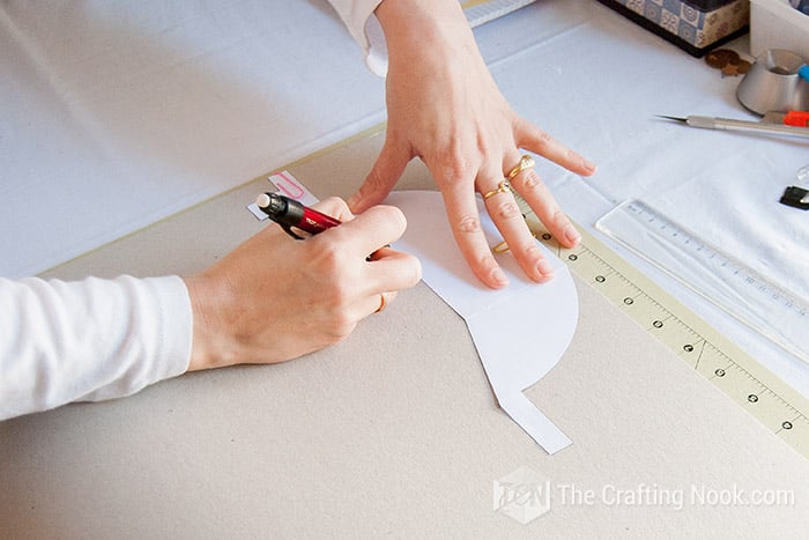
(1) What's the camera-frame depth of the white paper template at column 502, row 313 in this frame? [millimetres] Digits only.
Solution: 850
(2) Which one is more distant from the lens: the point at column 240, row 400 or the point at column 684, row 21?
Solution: point at column 684, row 21
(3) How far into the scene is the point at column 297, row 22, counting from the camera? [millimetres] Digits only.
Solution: 1100
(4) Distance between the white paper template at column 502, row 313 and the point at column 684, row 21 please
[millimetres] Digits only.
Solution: 327
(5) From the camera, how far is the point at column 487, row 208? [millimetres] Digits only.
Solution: 902
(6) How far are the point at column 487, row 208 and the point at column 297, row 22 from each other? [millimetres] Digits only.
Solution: 293
